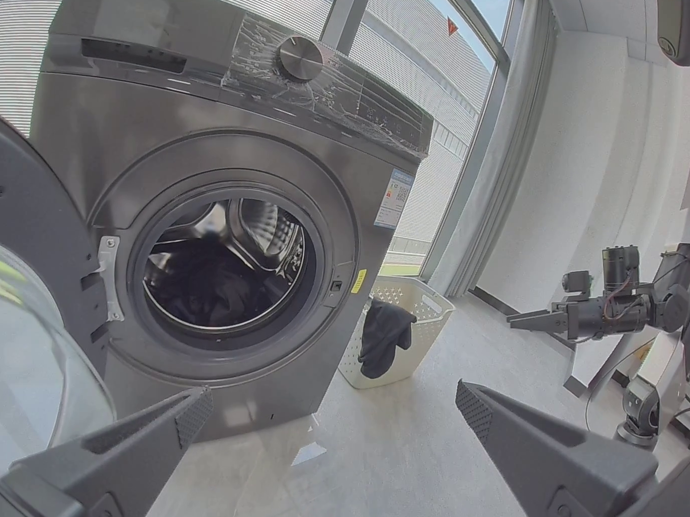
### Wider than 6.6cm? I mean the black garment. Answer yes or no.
Yes.

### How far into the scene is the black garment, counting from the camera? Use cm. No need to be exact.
70cm.

